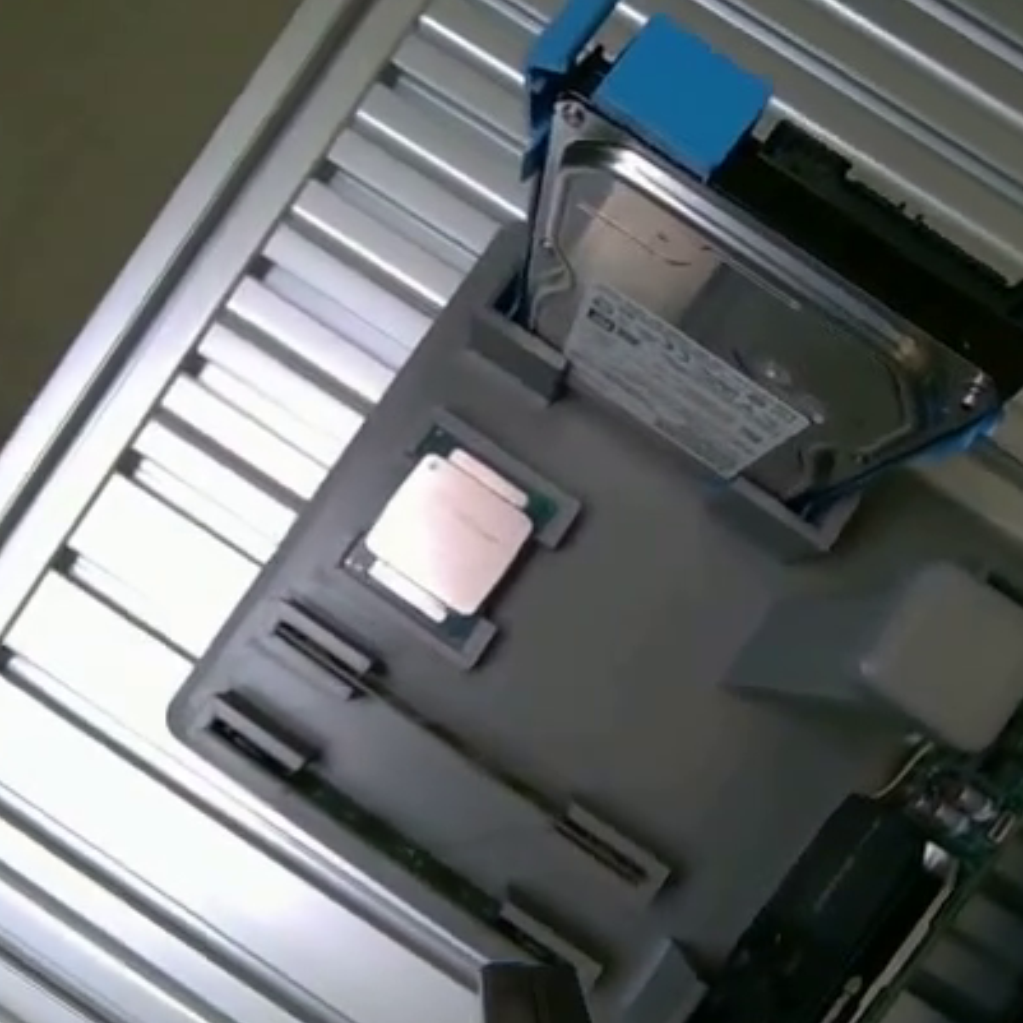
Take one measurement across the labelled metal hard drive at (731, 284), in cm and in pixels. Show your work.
Physical span ≈ 10.3 cm
Opposite edges: (544, 165), (968, 435)
Span in pixels = sqrt((968 - 544)^2 + (435 - 165)^2) = 503 px
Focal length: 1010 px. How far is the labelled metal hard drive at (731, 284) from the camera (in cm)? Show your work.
Depth = focal length * physical span / span in pixels = 1010 * 10.3 / 503 = 20.7 cm
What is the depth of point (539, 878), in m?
0.325
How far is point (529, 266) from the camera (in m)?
0.266
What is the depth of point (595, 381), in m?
0.303
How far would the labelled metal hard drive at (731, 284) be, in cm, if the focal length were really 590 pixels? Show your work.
Depth = focal length * physical span / span in pixels = 590 * 10.3 / 503 = 12.1 cm
